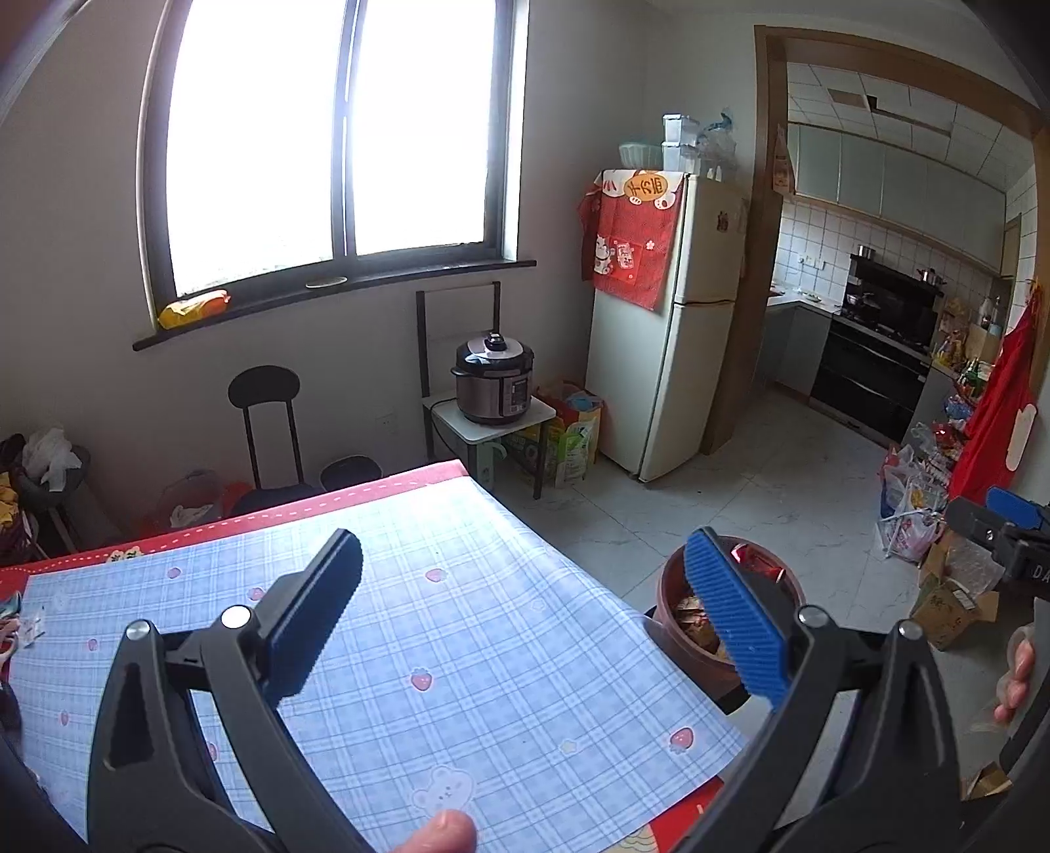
<question>width check, the rice cooker vs 0.14 meters: is it wider</question>
<answer>Yep.</answer>
<question>How far does the camera sit from the rice cooker?</question>
<answer>1.30 meters.</answer>
